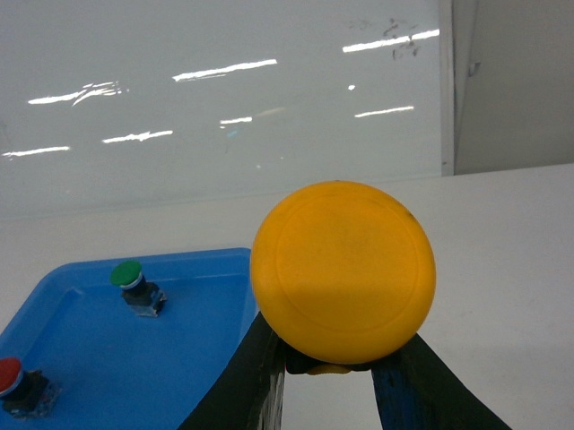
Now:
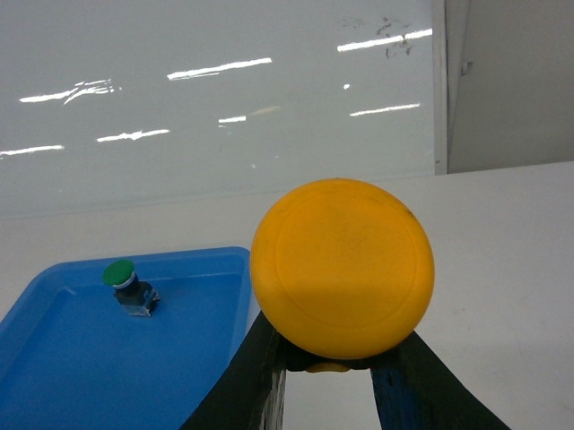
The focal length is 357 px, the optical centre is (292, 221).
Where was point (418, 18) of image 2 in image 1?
[425, 19]
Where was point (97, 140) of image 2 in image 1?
[104, 141]
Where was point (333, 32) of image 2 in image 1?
[339, 33]
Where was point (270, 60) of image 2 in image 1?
[276, 61]
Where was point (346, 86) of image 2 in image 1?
[351, 87]
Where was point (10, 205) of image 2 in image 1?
[18, 206]
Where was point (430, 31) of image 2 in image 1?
[437, 32]
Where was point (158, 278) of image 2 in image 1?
[165, 278]
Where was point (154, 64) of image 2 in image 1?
[161, 65]
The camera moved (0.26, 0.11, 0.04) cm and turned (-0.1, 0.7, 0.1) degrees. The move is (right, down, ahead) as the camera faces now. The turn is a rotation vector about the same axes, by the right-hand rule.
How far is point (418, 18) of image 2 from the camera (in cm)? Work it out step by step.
Same point in image 1: (425, 19)
Lens distortion: small
Without the rotation = (425, 19) rotated by (0.1, -0.7, -0.1) degrees = (420, 19)
Parallax in x = 420 − 418 = 2 px, too small to triangulate
Estimated depth ≈ 53.0 cm
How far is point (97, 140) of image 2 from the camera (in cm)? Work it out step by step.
Same point in image 1: (104, 141)
Lens distortion: small
Without the rotation = (104, 141) rotated by (0.1, -0.7, -0.1) degrees = (98, 140)
Parallax in x = 98 − 97 = 1 px, too small to triangulate
Estimated depth ≈ 64.3 cm
